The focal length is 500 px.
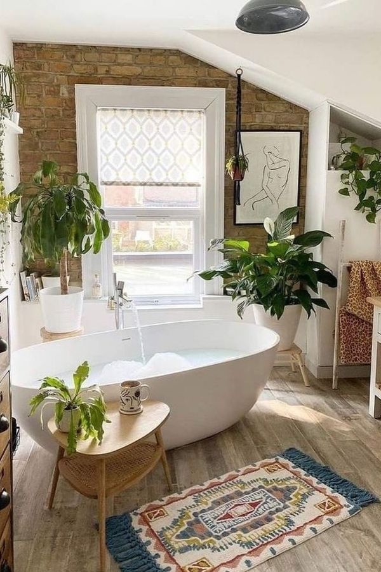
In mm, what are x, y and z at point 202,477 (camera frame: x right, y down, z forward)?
(61, 996, 2602)

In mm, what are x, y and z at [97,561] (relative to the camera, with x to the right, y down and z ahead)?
(-374, 1106, 2008)

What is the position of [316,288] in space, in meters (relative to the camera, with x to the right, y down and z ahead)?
(0.92, 0.02, 3.65)

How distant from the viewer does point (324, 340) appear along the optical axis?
400cm

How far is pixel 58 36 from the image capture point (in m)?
3.76

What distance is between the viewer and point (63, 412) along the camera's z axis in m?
2.10

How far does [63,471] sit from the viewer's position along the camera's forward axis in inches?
86.7

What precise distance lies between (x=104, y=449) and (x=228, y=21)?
2.85 metres

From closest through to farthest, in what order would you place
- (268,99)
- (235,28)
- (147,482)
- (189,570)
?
(189,570), (147,482), (235,28), (268,99)

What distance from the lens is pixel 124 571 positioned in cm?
195

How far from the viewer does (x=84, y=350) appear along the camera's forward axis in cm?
331

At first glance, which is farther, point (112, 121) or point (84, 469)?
point (112, 121)

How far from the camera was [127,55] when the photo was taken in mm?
3979

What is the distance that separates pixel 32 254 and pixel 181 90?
180cm

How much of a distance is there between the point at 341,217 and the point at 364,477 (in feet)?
6.47

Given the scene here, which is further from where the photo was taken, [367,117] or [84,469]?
[367,117]

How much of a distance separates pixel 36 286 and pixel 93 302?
18.7 inches

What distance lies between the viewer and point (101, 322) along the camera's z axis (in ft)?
13.7

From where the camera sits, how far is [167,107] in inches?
160

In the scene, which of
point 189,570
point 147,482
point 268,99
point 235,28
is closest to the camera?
point 189,570

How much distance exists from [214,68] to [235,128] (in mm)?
498

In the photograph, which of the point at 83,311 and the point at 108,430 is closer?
the point at 108,430

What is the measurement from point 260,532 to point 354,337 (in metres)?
2.03
